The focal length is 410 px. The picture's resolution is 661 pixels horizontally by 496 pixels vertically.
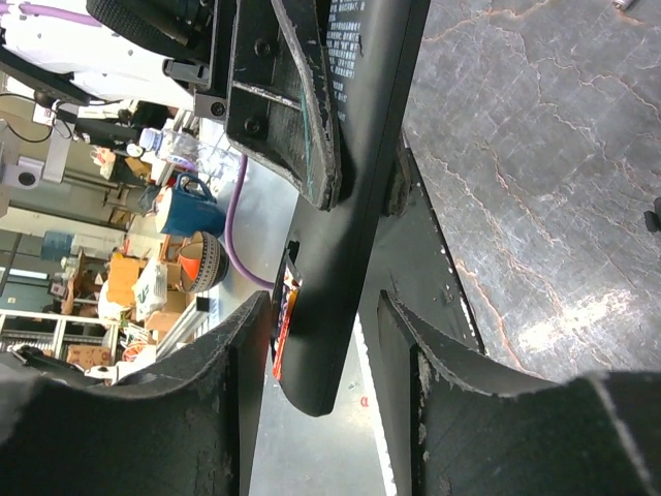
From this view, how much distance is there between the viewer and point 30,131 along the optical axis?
679 millimetres

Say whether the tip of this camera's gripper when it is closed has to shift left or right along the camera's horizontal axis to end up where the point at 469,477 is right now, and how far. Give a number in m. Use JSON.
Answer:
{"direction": "right", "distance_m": 0.024}

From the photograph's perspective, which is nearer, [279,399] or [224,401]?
[224,401]

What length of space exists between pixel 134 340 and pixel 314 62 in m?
3.694

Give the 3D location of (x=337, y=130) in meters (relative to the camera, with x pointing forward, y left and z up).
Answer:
(0.116, -0.002, 0.034)

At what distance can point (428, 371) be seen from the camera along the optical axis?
77mm

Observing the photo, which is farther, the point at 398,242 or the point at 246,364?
the point at 398,242

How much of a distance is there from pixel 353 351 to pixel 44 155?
63.6cm

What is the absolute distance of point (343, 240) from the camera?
12.0cm

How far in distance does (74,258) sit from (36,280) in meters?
0.421

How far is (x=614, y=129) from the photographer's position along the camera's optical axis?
25.1 centimetres

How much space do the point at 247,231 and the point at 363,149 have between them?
603 millimetres

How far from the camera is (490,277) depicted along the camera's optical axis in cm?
30.0

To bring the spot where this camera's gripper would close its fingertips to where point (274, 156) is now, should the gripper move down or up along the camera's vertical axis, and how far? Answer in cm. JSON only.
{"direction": "up", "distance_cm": 5.2}

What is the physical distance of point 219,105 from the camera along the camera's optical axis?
0.568 feet

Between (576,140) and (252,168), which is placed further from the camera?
(252,168)

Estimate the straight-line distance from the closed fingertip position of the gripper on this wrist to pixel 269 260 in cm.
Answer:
46.2

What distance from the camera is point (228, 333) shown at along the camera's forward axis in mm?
101

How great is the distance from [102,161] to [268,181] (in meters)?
4.732

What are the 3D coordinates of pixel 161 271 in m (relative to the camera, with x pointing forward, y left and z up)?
(2.666, 1.106, -0.150)

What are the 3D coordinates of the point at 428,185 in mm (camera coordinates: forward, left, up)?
(373, -92, 58)

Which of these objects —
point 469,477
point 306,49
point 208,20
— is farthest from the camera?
point 208,20

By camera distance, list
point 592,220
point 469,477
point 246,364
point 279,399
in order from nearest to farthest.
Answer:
point 469,477 → point 246,364 → point 592,220 → point 279,399

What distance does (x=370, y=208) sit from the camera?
0.116 metres

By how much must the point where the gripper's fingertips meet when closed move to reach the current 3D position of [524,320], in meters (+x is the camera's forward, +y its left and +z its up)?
(0.123, -0.135, -0.031)

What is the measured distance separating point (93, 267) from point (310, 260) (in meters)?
5.188

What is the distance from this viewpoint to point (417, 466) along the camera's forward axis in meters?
0.083
